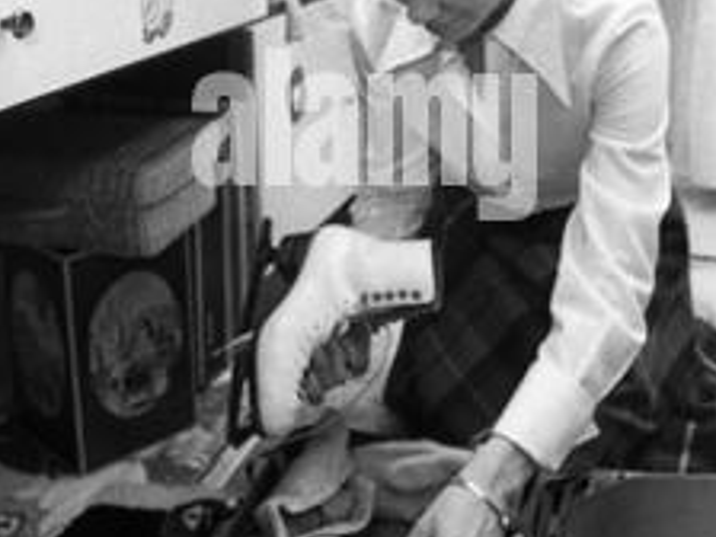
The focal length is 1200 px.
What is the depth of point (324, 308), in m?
1.216
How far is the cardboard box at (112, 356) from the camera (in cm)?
163.9
